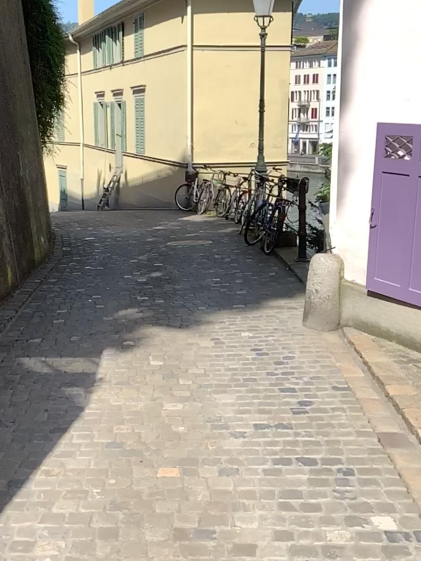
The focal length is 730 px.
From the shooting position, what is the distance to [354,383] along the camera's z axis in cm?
435

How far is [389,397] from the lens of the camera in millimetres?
4092

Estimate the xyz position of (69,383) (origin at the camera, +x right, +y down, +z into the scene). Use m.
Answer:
(-0.84, 0.61, 4.35)

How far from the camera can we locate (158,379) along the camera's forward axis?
4454 millimetres

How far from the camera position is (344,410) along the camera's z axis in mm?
3930

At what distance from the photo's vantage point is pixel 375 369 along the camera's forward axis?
455 cm

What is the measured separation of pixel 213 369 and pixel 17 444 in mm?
1546

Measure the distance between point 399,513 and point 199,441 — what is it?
1027mm

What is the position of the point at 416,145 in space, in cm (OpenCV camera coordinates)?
(129, -85, 463)

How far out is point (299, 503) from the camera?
293 cm

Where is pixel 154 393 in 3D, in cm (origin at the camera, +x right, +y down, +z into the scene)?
(-32, 65, 421)

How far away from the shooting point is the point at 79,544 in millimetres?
2602

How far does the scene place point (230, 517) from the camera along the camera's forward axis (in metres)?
2.82

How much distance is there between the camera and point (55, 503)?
2.90 meters
